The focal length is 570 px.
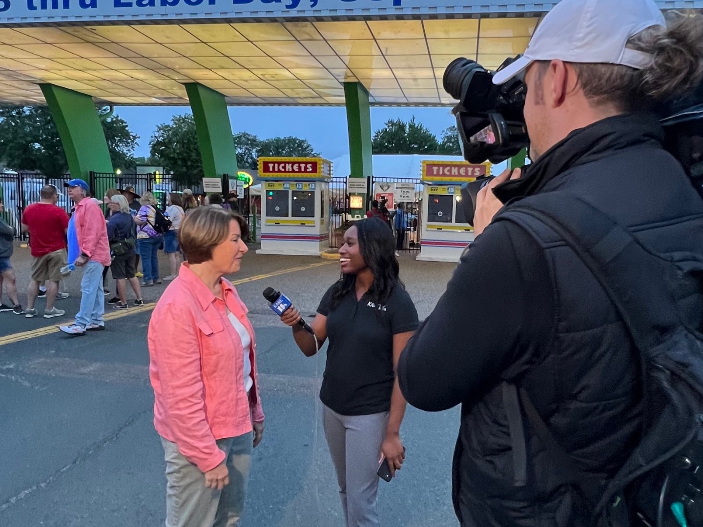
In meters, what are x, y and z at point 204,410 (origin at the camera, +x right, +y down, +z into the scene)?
(-0.59, 0.60, 2.35)

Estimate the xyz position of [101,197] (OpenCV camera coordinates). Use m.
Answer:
(-8.63, -2.29, 20.17)

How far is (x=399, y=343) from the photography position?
2.57m

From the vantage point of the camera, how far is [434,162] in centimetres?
1548

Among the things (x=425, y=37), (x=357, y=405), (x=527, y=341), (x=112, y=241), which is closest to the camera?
(x=527, y=341)

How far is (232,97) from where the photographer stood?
802 inches

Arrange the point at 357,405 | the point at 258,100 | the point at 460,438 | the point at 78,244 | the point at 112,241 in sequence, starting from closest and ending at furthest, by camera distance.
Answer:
the point at 460,438 < the point at 357,405 < the point at 78,244 < the point at 112,241 < the point at 258,100

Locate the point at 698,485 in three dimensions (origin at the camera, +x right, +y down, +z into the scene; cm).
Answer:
(61, 39, 97)

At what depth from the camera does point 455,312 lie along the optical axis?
3.44ft

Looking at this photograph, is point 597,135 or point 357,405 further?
point 357,405

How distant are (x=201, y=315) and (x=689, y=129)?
6.08 feet

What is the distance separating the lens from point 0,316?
8071mm

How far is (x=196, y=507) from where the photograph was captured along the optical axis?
2.34m

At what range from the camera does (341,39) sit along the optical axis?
40.0ft

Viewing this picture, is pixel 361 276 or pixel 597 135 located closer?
pixel 597 135

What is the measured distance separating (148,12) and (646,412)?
11.9 meters

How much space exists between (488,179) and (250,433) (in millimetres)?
1678

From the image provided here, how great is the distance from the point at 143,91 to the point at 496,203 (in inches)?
817

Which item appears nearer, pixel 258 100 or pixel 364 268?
pixel 364 268

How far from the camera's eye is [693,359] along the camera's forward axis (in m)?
0.94

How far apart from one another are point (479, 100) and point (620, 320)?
0.70 m

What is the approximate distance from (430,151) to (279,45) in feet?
170

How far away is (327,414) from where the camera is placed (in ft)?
8.86
